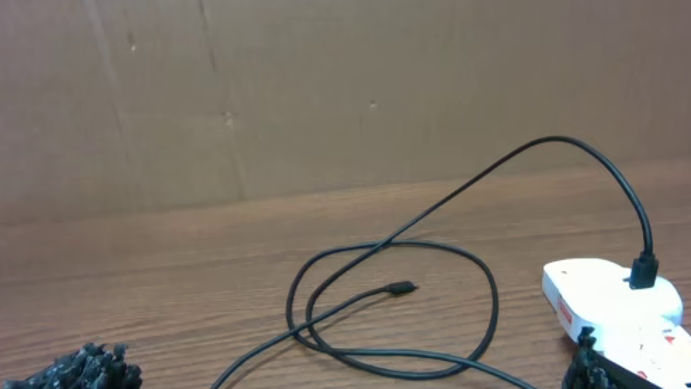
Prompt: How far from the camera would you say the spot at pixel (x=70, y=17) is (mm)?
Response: 561 millimeters.

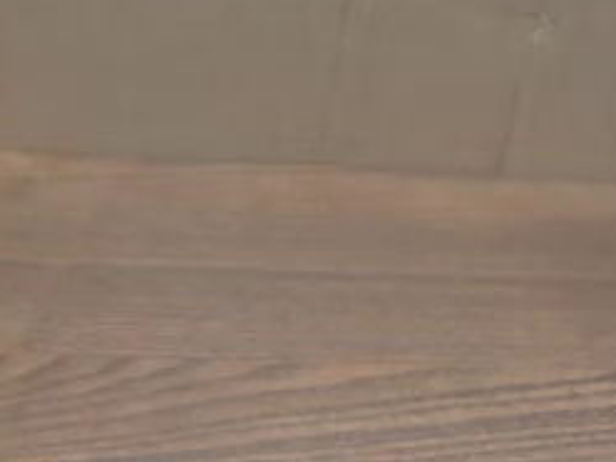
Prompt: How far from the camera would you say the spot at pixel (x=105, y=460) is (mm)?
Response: 328 millimeters.

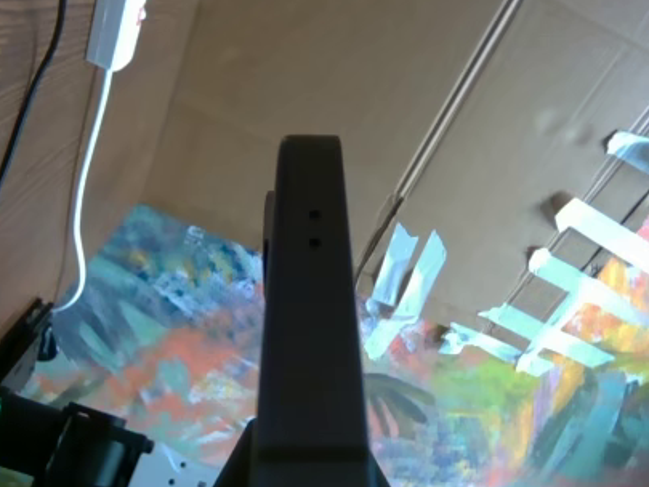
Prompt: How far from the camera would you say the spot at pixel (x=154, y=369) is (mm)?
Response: 1158 millimeters.

